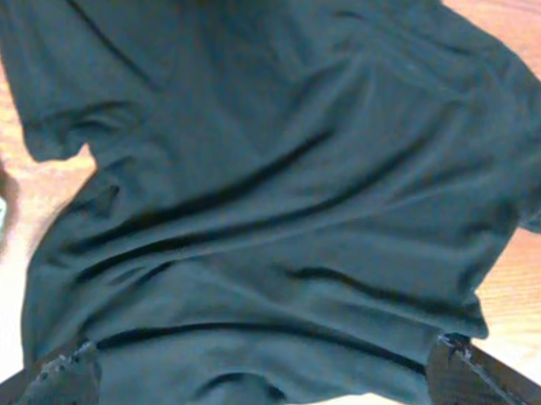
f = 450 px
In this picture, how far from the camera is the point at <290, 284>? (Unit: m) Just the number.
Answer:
0.385
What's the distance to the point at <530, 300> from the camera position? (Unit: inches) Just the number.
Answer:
18.9
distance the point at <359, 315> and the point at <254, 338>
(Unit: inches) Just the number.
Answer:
4.0
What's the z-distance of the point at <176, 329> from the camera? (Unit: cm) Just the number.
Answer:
35.3
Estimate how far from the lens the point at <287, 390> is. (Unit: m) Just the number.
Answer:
0.380
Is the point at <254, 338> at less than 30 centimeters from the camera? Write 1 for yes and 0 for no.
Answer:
0
